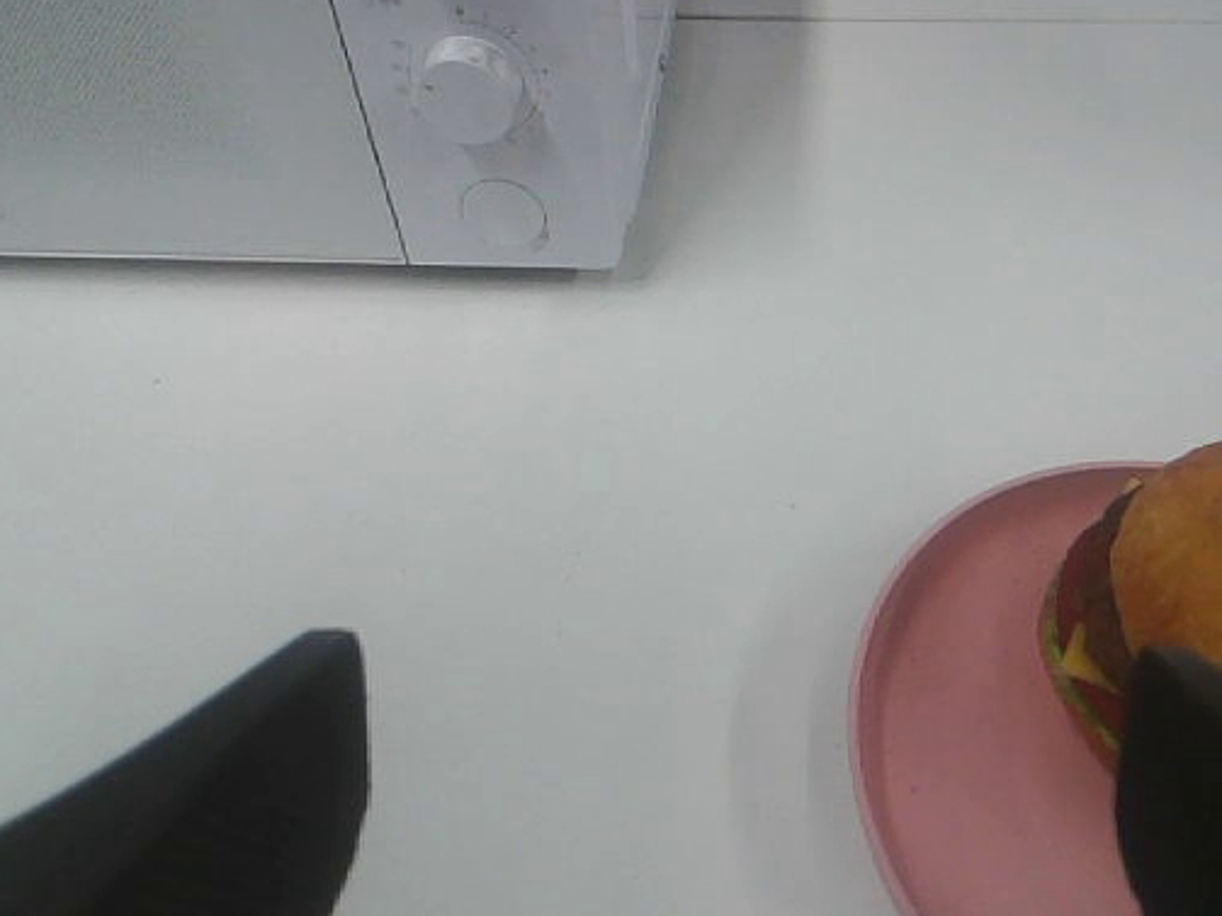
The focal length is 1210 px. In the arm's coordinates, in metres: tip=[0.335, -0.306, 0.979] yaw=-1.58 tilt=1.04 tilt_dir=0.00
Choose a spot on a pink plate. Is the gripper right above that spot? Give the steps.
Pink plate: pixel (975, 793)
Going straight down, the gripper lands: below the image
Error right in the image: about 0.066 m
Error up in the image: about 0.084 m
Image right, in the arm's axes = (cos(yaw), sin(yaw)) = (cos(-1.58), sin(-1.58)) = (-0.009, -1.000)
Image up, in the arm's axes = (-sin(yaw), cos(yaw)) = (1.000, -0.009)
Move = error right * image right + error up * image up = 0.066 * (-0.009, -1.000) + 0.084 * (1.000, -0.009) = (0.083, -0.067) m
Goal = tip + move = (0.335, -0.306) + (0.083, -0.067) = (0.418, -0.373) m
Length of the move = sqrt(0.083^2 + (-0.067)^2) = 0.107 m
Lined up (within 0.02 m)? 0.107 >= 0.02, so no
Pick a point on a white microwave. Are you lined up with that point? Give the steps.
White microwave: pixel (343, 64)
Going straight down, the gripper lands: below the image
Error right in the image: about -0.150 m
Error up in the image: about 0.335 m
Image right, in the arm's axes = (cos(yaw), sin(yaw)) = (cos(-1.58), sin(-1.58)) = (-0.009, -1.000)
Image up, in the arm's axes = (-sin(yaw), cos(yaw)) = (1.000, -0.009)
Move = error right * image right + error up * image up = -0.150 * (-0.009, -1.000) + 0.335 * (1.000, -0.009) = (0.336, 0.147) m
Goal = tip + move = (0.335, -0.306) + (0.336, 0.147) = (0.671, -0.159) m
Length of the move = sqrt(0.336^2 + 0.147^2) = 0.367 m
Lined up (within 0.02 m)? 0.367 >= 0.02, so no
